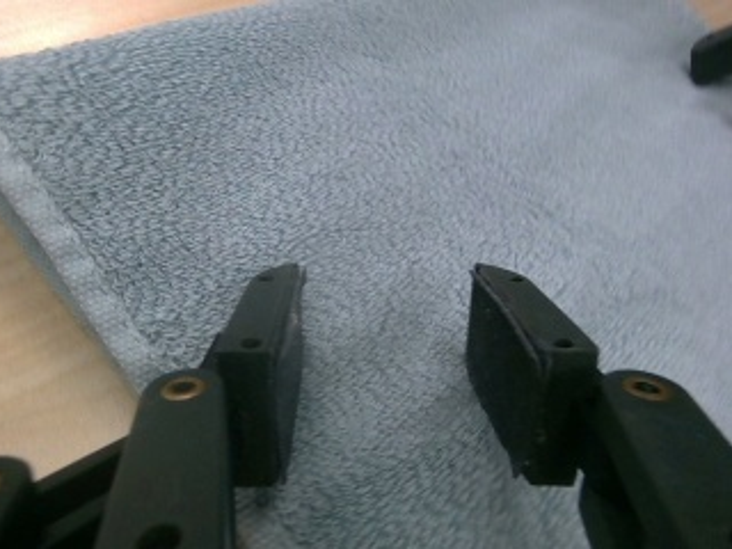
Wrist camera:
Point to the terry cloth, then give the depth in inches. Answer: <403, 149>, 6.0 in
